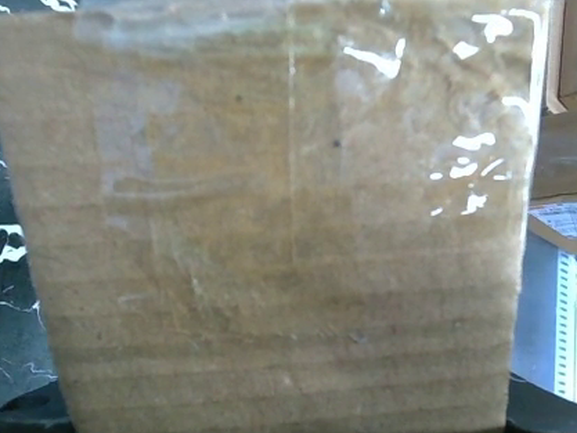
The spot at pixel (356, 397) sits 6.0 centimeters from the camera.
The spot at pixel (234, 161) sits 5.1 centimeters from the camera.
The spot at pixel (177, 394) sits 6.0 centimeters from the camera.
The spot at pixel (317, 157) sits 5.1 centimeters from the camera.
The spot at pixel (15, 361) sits 31.8 centimeters from the camera.
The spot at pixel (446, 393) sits 6.0 centimeters from the camera.
